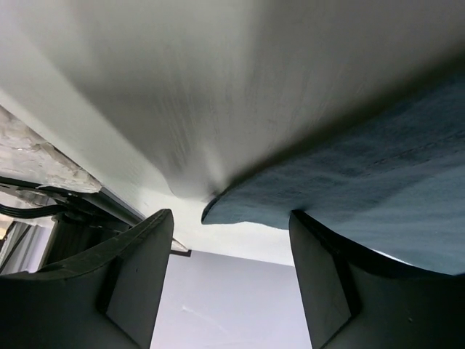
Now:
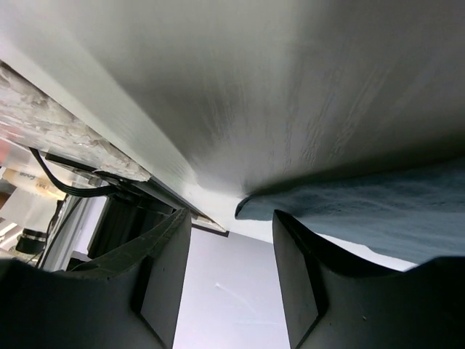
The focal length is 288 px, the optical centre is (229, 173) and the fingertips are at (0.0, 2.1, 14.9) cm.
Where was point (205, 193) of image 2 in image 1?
[164, 202]
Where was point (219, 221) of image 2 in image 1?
[180, 238]
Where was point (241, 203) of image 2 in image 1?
[207, 207]
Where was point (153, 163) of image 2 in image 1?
[105, 171]
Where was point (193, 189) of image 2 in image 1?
[150, 199]
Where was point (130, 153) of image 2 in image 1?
[78, 159]
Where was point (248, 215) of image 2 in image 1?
[215, 220]
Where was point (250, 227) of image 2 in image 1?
[215, 237]
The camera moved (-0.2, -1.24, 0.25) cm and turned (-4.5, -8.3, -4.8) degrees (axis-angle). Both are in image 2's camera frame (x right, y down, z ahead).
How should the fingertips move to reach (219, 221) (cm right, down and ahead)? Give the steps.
Match in image 1: (180, 238)
Lens distortion: small, but there's too little parallax to triangulate reliably
Depth ≈ 37.4 cm
Right of the camera = (x - centre x) · depth / focal length = (219 - 229) · 37.4 / 288 = -1.3 cm
Down from the camera = (y - centre y) · depth / focal length = (221 - 173) · 37.4 / 288 = 6.2 cm
Offset = (right, down, depth) - fingertips = (-1.3, 6.2, 37.4) - (0.0, 2.1, 14.9) = (-1.3, 4.1, 22.5) cm
If I closed now, would that point be between the fingertips? no
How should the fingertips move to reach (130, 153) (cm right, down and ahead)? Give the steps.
Match in image 1: (78, 159)
Lens distortion: small
Without the rotation = (78, 159) rotated by (4.5, 8.3, 4.8) degrees = (129, 127)
Parallax in y = 127 - 153 = -26 px
Pixels from centre = 127 - 173 = -46 px
Depth = (focal length · move down - pixels from centre · move ahead) / parallax = (288 · (-1.24) - (-46) · 0.25) / (-26) = (-357.12 - (-11.5)) / (-26) = -345.62 / (-26) = 13.3 cm
Right of the camera = (x - centre x) · depth / focal length = (130 - 229) · 13.3 / 288 = -4.6 cm
Down from the camera = (y - centre y) · depth / focal length = (153 - 173) · 13.3 / 288 = -0.9 cm
Offset = (right, down, depth) - fingertips = (-4.6, -0.9, 13.3) - (0.0, 2.1, 14.9) = (-4.6, -3.0, -1.6) cm
If I closed now, would that point be between the fingertips? no
